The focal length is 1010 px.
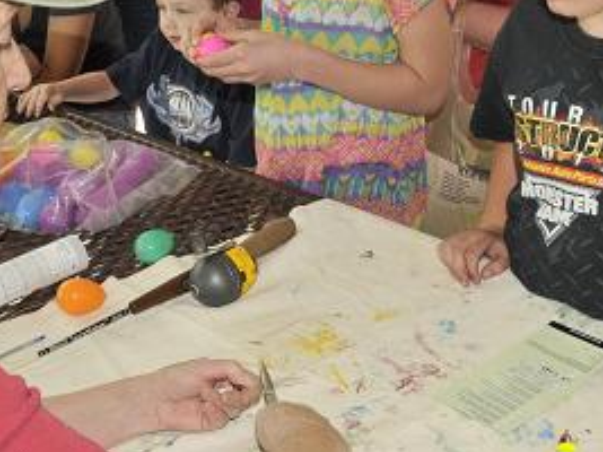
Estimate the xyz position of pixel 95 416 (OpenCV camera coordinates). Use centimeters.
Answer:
(-26, 24, 128)

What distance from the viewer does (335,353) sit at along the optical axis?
1452 mm

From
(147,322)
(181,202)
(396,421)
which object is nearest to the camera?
(396,421)

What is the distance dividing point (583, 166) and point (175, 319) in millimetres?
688

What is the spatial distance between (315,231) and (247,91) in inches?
33.2

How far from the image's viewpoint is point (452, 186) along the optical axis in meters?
2.62

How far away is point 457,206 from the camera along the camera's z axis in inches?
103

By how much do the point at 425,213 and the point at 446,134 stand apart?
37 centimetres

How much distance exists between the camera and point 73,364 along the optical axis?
1.45 metres

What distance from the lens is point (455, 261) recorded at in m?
1.63

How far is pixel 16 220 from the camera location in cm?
182

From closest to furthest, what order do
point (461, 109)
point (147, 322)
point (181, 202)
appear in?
point (147, 322) → point (181, 202) → point (461, 109)

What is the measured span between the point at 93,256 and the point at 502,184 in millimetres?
751

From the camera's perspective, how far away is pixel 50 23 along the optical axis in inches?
113

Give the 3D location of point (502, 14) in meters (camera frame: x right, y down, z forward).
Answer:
(0.46, -0.49, 2.33)

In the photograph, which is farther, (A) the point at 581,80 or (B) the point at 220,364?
(A) the point at 581,80

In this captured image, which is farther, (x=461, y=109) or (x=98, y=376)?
(x=461, y=109)

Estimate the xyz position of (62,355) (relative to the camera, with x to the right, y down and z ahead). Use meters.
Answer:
(-0.35, 0.19, 1.47)

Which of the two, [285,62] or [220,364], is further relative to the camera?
[285,62]

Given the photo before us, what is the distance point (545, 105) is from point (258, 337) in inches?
23.7

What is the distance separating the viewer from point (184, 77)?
2489 mm

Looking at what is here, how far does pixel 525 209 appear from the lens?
170 centimetres

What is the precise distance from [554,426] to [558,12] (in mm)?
655
